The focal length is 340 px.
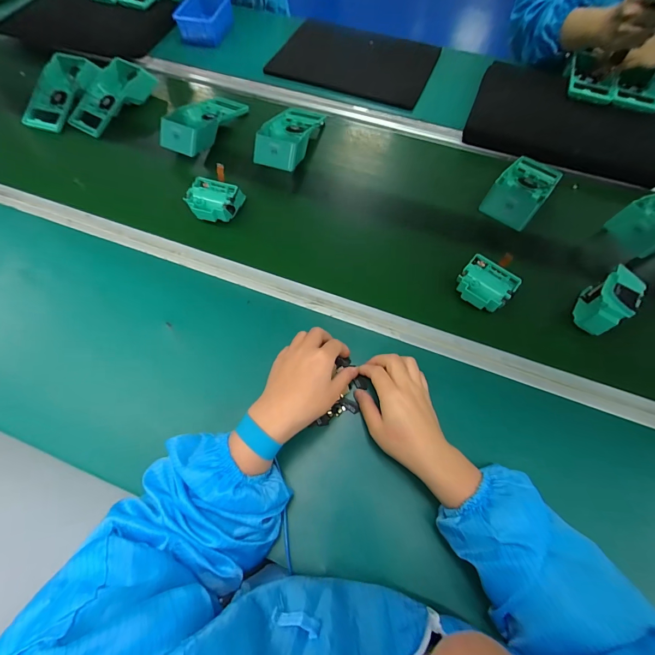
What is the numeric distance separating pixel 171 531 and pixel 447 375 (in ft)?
1.33

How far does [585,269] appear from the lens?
503 millimetres

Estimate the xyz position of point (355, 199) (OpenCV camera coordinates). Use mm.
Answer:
(49, -228, 602)

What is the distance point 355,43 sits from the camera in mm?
761

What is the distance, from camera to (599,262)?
49.9 cm

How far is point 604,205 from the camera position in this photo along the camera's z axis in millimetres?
502

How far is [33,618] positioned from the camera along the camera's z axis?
0.788ft

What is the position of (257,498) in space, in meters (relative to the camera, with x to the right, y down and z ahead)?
(-0.068, 0.164, 0.326)

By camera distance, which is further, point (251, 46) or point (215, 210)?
point (251, 46)

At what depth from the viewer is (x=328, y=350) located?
39.5 centimetres

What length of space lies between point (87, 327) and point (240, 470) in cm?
31.9

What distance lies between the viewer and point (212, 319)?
1.608 ft

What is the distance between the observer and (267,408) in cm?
35.1

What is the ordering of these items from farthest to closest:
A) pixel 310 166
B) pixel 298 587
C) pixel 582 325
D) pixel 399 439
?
pixel 310 166 → pixel 582 325 → pixel 399 439 → pixel 298 587

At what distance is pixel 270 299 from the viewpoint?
1.641 feet

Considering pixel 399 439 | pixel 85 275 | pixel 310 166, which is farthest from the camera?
pixel 310 166

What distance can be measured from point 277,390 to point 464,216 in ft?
1.31

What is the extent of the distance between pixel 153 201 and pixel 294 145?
32.5 cm

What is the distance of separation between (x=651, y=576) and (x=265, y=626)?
1.667 feet

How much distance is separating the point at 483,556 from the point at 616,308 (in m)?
0.32

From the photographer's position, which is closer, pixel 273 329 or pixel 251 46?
pixel 273 329

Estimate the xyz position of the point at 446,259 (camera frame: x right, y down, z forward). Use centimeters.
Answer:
(18.1, -10.4, 51.6)

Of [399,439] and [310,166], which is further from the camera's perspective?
[310,166]
